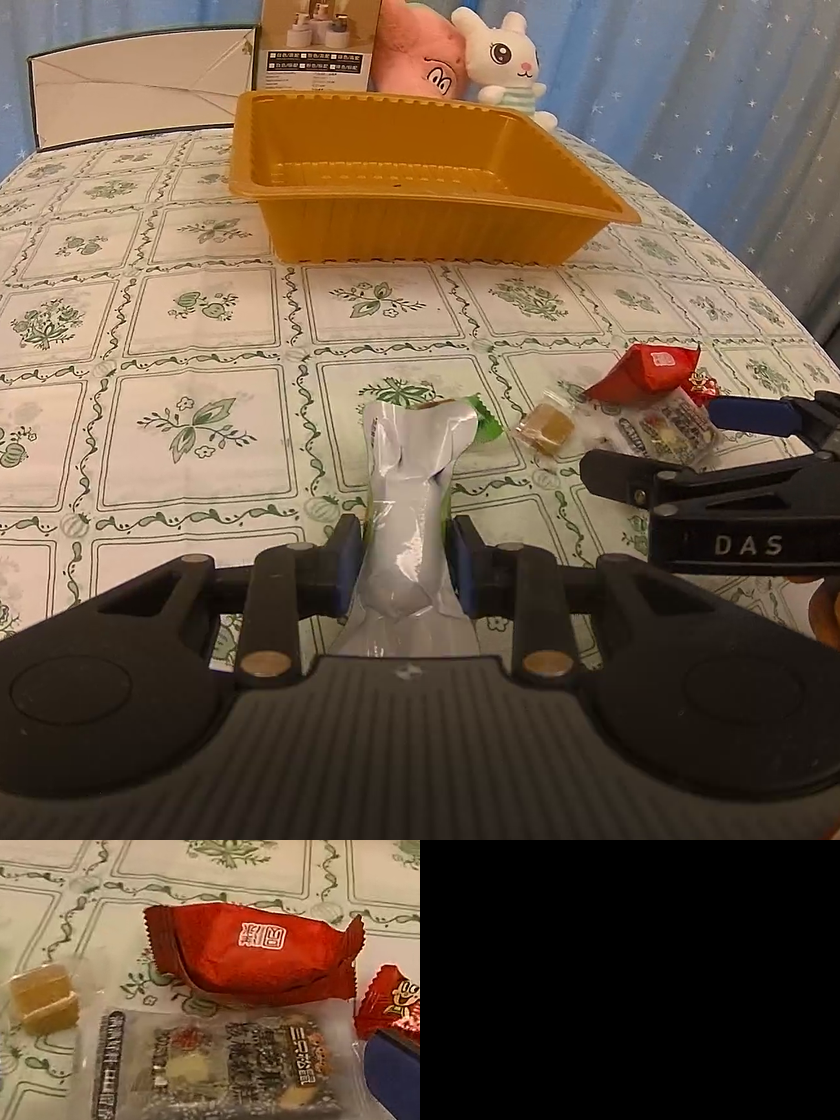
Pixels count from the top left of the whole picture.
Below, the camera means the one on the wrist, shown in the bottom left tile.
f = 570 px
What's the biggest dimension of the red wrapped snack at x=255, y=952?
6 cm
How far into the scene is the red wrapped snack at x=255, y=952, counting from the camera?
16 cm
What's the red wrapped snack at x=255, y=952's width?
3 cm
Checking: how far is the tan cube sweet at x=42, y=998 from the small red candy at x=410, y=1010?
12 cm
